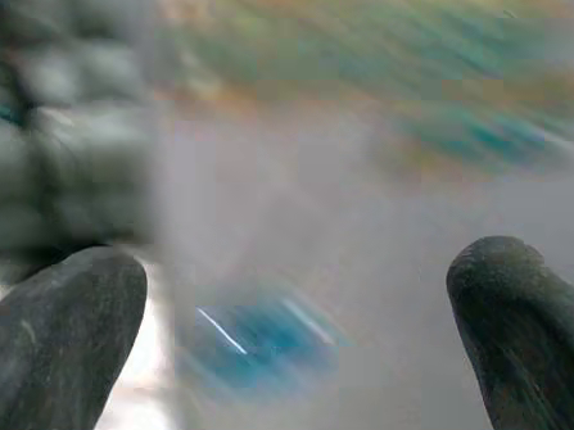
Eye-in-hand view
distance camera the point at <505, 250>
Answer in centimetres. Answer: about 9.5 centimetres
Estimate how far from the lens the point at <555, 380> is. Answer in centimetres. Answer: about 7.0 centimetres
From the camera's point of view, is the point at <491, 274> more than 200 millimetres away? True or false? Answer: false
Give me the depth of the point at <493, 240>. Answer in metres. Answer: about 0.100 metres
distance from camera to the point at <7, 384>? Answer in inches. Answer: about 2.2 inches
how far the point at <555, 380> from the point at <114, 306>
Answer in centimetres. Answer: about 6.8 centimetres
